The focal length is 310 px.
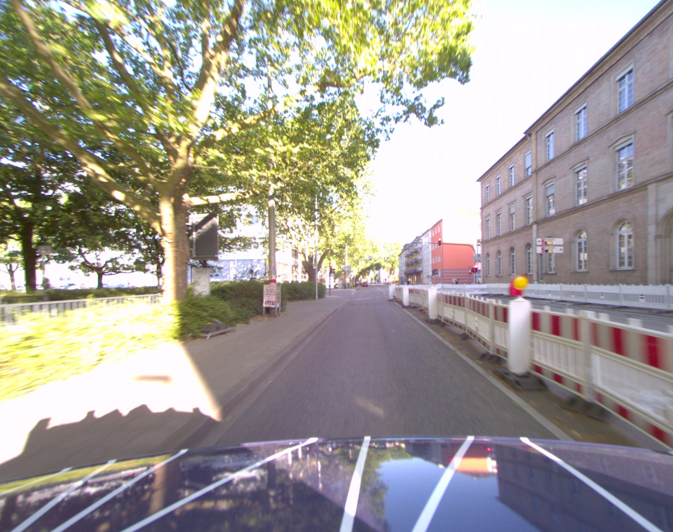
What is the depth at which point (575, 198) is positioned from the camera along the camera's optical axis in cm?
1880

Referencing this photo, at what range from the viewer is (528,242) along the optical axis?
983 inches

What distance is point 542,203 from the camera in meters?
22.5

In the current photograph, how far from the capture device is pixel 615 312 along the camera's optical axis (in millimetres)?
12099

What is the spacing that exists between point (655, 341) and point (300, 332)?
372 inches

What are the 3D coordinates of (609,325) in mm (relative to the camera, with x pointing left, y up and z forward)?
(-9433, -2036, 9485)

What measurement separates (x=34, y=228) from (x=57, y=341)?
46.3 feet

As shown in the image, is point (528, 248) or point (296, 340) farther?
point (528, 248)

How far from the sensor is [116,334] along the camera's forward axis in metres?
6.32

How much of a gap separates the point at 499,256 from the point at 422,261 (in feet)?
141

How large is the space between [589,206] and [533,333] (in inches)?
756

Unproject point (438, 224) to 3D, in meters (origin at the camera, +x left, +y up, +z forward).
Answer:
(-19.40, 7.64, 55.90)

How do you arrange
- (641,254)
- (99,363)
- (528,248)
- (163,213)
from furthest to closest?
(528,248), (641,254), (163,213), (99,363)

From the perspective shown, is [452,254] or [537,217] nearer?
[537,217]

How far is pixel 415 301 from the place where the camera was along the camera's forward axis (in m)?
15.6

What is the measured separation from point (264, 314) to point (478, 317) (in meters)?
8.53

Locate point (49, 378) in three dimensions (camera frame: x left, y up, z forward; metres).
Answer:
(3.82, -1.53, 4.46)

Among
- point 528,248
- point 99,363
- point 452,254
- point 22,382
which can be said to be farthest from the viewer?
point 452,254

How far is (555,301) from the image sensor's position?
60.7 ft

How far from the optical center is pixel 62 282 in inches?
2226

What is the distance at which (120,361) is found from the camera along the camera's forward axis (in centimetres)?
561

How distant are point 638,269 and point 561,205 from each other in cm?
773
